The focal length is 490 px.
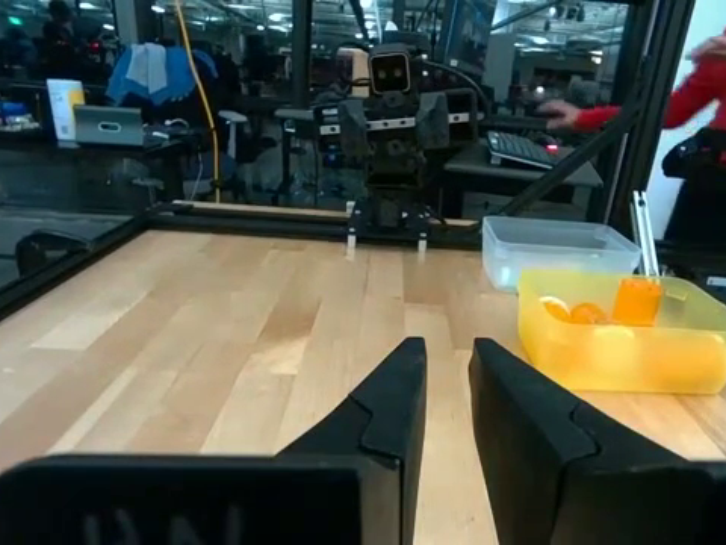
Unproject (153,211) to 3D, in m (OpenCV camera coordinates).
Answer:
(-0.329, -0.097, 0.804)

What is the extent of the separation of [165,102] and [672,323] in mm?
2845

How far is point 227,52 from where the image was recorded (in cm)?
306.5

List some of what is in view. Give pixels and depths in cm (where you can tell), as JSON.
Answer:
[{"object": "clear bin", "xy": [511, 259]}, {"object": "orange bottle", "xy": [637, 297], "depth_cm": 47.6}, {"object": "yellow bin", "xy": [581, 351], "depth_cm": 39.3}]

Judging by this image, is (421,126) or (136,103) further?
(136,103)

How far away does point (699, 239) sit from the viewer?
79.6cm

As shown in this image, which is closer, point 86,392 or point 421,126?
point 86,392

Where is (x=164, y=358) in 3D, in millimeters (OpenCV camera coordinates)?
(-172, 75, 442)

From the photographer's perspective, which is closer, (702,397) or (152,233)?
(702,397)

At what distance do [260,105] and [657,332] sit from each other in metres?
3.099

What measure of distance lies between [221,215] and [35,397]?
0.473 meters

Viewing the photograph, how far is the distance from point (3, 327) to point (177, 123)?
224.8 centimetres

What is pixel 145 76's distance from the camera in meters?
2.735

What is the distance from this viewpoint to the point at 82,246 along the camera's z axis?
0.625 metres

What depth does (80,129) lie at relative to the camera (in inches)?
74.83

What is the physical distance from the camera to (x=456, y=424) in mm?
369

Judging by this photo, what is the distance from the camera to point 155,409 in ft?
1.228

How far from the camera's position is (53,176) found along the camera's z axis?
3.173 m
